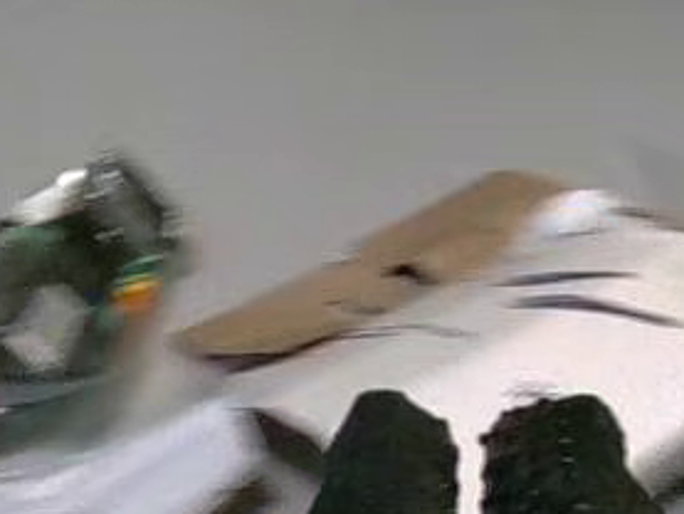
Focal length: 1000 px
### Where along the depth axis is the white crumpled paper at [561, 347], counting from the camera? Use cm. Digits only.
21.6

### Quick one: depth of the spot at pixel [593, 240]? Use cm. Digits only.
26.5

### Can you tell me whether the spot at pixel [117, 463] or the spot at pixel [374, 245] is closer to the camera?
spot at pixel [117, 463]

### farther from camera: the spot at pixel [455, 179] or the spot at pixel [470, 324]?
spot at pixel [455, 179]

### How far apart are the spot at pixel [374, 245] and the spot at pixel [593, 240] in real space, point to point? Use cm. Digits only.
8.1

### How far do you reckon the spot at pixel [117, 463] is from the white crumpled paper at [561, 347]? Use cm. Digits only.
9.8

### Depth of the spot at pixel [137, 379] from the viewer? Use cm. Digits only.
26.6

